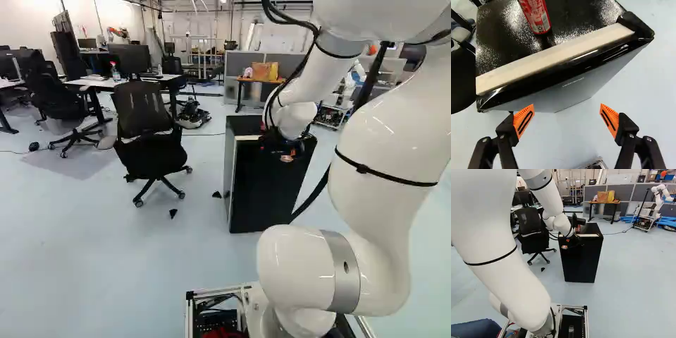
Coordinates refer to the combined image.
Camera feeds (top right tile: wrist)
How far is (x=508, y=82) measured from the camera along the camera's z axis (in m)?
0.198

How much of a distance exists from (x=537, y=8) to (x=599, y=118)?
3.175 ft

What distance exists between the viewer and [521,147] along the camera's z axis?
85.1 cm

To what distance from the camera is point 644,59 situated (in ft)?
3.520

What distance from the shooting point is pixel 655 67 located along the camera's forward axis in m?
1.029

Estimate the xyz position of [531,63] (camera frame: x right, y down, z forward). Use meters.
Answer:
(-0.087, -0.060, 0.207)

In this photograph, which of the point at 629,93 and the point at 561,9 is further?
the point at 629,93

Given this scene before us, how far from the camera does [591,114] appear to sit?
35.89 inches

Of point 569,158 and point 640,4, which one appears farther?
point 640,4

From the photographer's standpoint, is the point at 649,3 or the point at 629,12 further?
the point at 649,3

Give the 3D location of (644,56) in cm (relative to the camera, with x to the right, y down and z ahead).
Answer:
(103.2, -41.6, 108.7)

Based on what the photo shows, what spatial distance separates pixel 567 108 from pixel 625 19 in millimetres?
849

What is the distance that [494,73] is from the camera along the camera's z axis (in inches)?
8.13

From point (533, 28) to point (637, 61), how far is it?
1.331m

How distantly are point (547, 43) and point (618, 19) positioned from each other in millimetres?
208

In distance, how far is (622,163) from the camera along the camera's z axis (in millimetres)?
77

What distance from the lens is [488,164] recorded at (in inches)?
3.46
